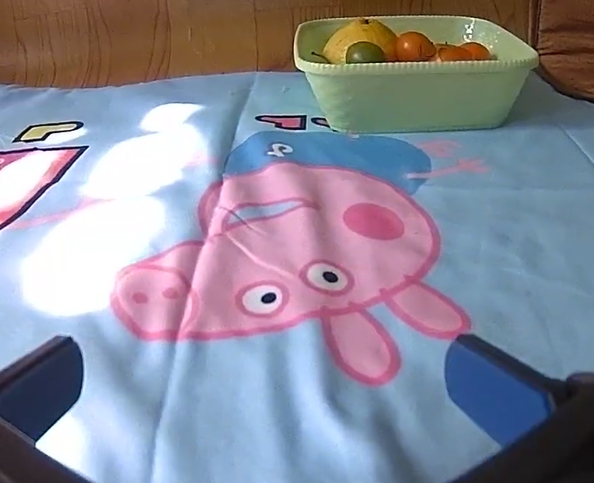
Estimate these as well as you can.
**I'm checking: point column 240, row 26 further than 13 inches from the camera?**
Yes.

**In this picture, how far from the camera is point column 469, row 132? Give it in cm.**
Close to 38.7 centimeters.

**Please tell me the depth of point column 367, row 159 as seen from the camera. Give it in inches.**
About 14.3 inches.

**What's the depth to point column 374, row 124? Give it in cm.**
Looks like 39.1 centimeters.

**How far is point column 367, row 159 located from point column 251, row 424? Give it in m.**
approx 0.207 meters

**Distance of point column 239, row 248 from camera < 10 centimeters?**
No.

